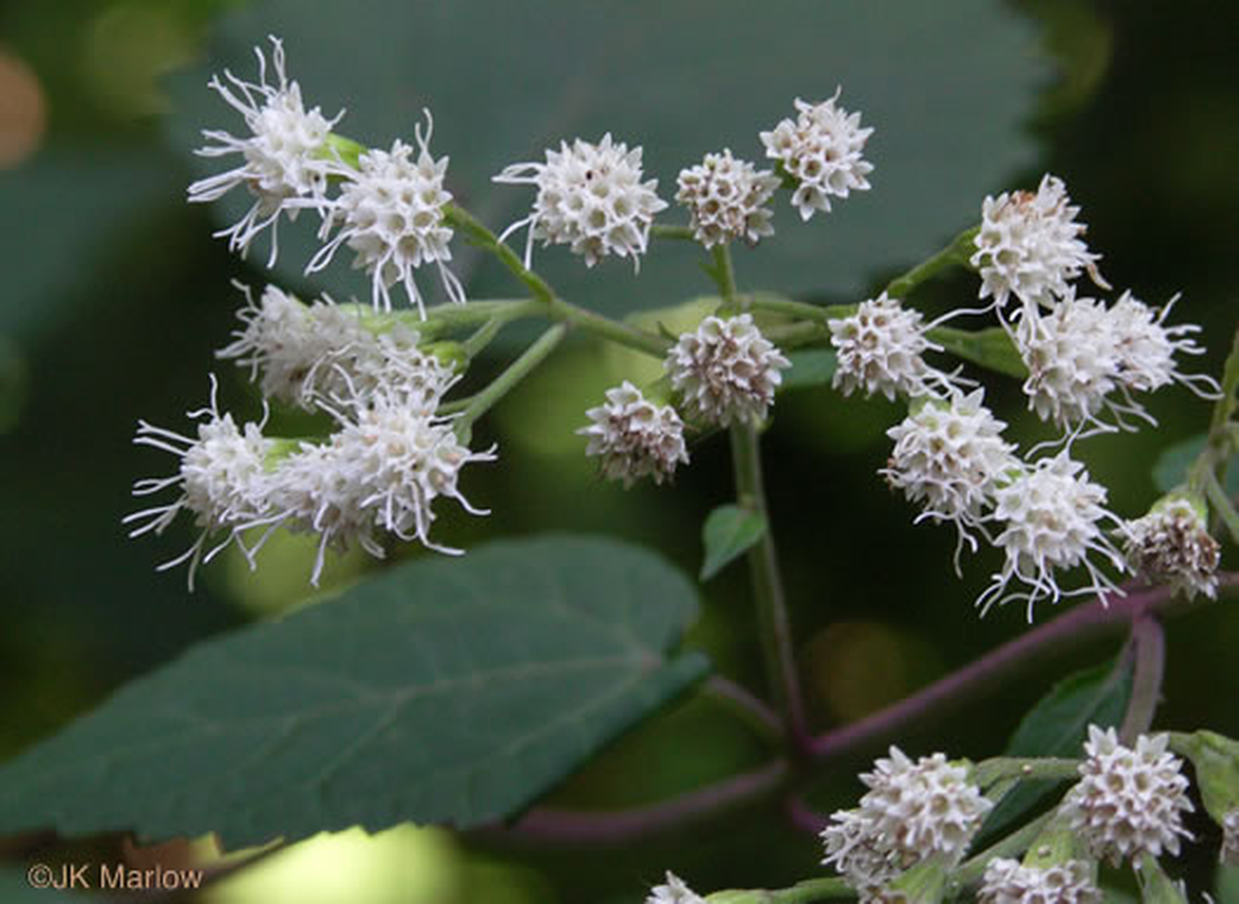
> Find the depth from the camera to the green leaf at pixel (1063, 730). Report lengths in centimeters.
~18.1 centimeters
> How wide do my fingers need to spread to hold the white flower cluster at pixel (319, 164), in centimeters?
~1.6 centimeters
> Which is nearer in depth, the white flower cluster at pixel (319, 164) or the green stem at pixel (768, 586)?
the white flower cluster
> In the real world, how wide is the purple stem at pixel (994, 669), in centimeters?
~0.2 centimeters
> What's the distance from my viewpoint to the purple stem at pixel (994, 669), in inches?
~7.7 inches
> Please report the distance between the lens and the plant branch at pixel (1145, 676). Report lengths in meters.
~0.177 meters
